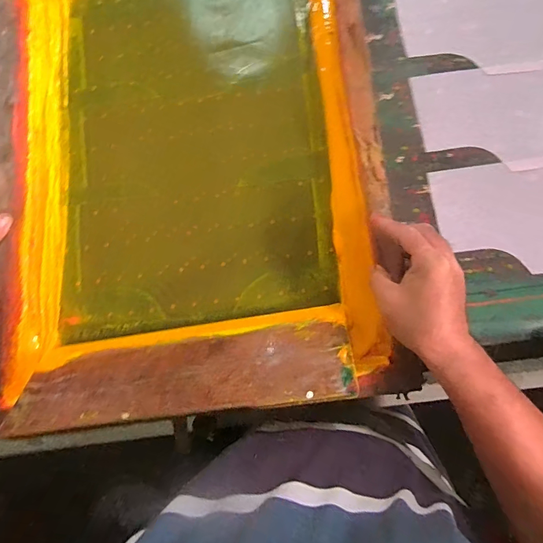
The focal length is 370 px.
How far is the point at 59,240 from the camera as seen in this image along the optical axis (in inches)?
21.72

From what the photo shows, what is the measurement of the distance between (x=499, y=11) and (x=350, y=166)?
377mm

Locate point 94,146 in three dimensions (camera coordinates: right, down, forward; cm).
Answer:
(-26.0, -18.9, 54.3)

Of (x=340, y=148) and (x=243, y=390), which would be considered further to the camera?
(x=340, y=148)

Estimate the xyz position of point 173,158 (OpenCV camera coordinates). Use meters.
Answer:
(-0.140, -0.167, 0.526)

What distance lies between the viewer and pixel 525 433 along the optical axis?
0.342m

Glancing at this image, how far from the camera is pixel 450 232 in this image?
530mm

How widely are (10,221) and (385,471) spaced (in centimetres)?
52.8

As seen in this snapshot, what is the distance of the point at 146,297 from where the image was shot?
531 mm

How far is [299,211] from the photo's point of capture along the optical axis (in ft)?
1.640

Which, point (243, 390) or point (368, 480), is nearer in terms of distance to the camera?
point (368, 480)

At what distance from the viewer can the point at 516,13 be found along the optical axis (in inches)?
20.08

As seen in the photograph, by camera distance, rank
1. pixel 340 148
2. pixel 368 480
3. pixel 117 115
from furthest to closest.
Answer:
pixel 117 115
pixel 340 148
pixel 368 480

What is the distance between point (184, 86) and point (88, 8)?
217 mm

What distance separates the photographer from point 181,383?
453 millimetres

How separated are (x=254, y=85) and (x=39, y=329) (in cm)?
45.0

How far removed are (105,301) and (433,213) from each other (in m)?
0.480

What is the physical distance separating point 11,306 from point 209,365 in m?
0.287

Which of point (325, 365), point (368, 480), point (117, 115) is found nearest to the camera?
point (368, 480)

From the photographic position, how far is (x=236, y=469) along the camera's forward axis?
0.406 m

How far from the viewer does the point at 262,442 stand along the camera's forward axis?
433mm

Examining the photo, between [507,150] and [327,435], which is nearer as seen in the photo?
[327,435]

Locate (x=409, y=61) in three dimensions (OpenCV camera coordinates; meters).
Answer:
(0.219, -0.333, 0.531)
